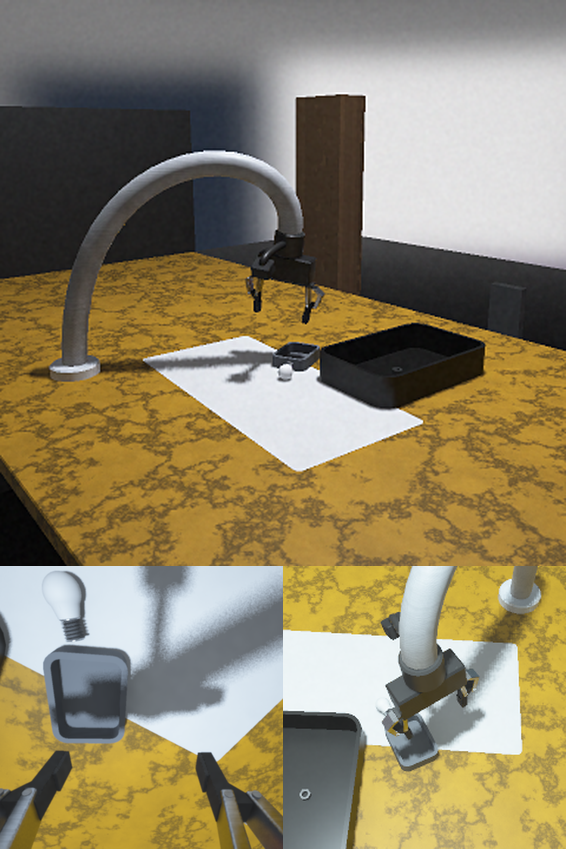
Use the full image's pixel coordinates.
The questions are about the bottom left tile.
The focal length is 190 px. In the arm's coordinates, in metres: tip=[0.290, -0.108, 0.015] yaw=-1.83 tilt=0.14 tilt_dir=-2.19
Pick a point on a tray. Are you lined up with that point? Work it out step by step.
Tray: pixel (87, 694)
Going straight down, the gripper lands at: (129, 706)
Gap right in the image ≈ -0.042 m
Gap up in the image ≈ 0.019 m
Image right, in the arm's axes = (cos(yaw), sin(yaw)) = (cos(-1.83), sin(-1.83)) = (-0.256, -0.967)
Image up, in the arm's axes = (-sin(yaw), cos(yaw)) = (0.967, -0.256)
Move = gap right × image right + gap up × image up = -0.042 × (-0.256, -0.967) + 0.019 × (0.967, -0.256) = (0.029, 0.036) m
Goal = tip + move = (0.290, -0.108) + (0.029, 0.036) = (0.319, -0.072) m
Length of the move = √(0.029² + 0.036²) = 0.046 m
Lined up (within 0.02 m)? 0.046 ≥ 0.02, so no
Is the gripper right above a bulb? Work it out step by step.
Bulb: pixel (64, 602)
Going straight down, the gripper lands at: (129, 706)
Gap right in the image ≈ -0.043 m
Gap up in the image ≈ 0.101 m
Image right, in the arm's axes = (cos(yaw), sin(yaw)) = (cos(-1.83), sin(-1.83)) = (-0.256, -0.967)
Image up, in the arm's axes = (-sin(yaw), cos(yaw)) = (0.967, -0.256)
Move = gap right × image right + gap up × image up = -0.043 × (-0.256, -0.967) + 0.101 × (0.967, -0.256) = (0.109, 0.016) m
Goal = tip + move = (0.290, -0.108) + (0.109, 0.016) = (0.399, -0.092) m
Length of the move = √(0.109² + 0.016²) = 0.110 m
Lined up (within 0.02 m)? 0.110 ≥ 0.02, so no
